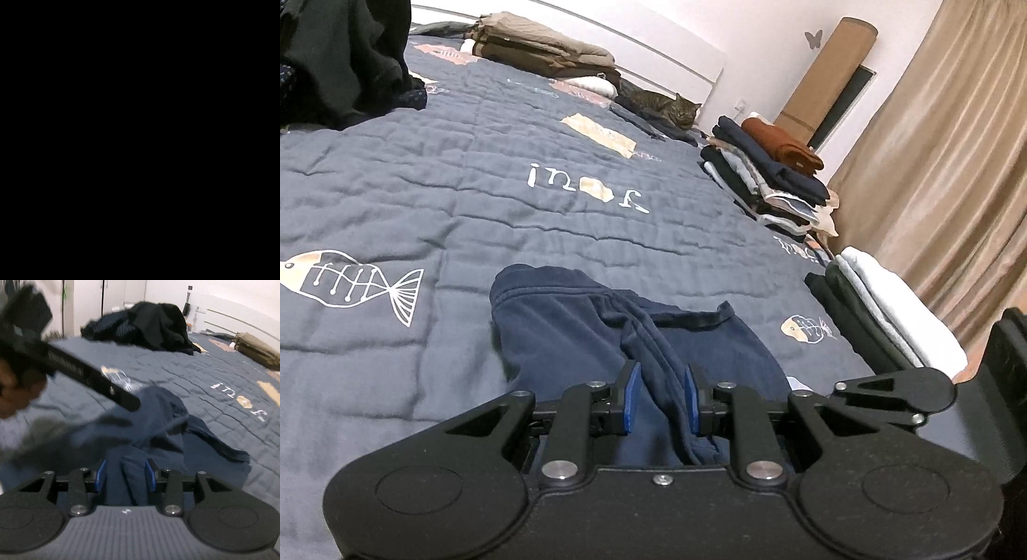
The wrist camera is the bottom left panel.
The z-distance from the camera to the navy garment near (162,413) is 261 millimetres.
From the lens, the spot at pixel (160,288) is about 1766 millimetres away.
In the real scene, the navy garment near (162,413) and the spot at pixel (222,321) are separated by 1776 millimetres, point to point.
In this photo, of the spot at pixel (224,367) and the spot at pixel (85,357), the one closer to the camera is the spot at pixel (85,357).
The distance between the camera and the spot at pixel (232,322) comes out to 1265 millimetres.
